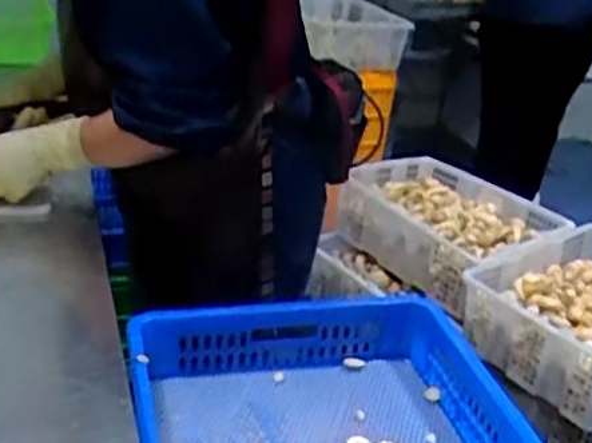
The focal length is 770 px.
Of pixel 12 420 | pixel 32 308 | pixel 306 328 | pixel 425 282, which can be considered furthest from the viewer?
pixel 425 282

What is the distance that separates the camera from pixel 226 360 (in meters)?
0.987

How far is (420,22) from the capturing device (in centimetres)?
251.1

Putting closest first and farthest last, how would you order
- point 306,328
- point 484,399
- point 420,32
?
1. point 484,399
2. point 306,328
3. point 420,32

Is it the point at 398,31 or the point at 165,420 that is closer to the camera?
the point at 165,420

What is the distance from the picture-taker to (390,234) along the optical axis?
167.8 centimetres

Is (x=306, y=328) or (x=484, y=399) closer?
(x=484, y=399)

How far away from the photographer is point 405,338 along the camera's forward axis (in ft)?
3.357

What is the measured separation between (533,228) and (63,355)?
1.194 metres

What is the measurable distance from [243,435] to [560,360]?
657 mm

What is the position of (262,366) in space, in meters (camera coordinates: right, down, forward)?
(-0.044, 0.189, 1.007)

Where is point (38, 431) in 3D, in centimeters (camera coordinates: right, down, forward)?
(-22.2, 18.1, 65.9)

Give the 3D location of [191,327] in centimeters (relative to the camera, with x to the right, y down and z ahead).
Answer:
(-12.9, 13.1, 95.1)

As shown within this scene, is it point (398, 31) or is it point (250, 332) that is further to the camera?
point (398, 31)

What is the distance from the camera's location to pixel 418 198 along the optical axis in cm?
179.7

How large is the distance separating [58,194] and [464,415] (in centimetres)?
61.9

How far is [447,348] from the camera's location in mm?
992

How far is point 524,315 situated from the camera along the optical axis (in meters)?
1.442

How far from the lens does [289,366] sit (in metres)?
1.018

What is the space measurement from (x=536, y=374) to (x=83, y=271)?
2.828 feet

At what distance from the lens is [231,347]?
0.983 m

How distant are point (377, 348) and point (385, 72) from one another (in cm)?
136.2

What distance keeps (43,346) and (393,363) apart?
0.478 metres
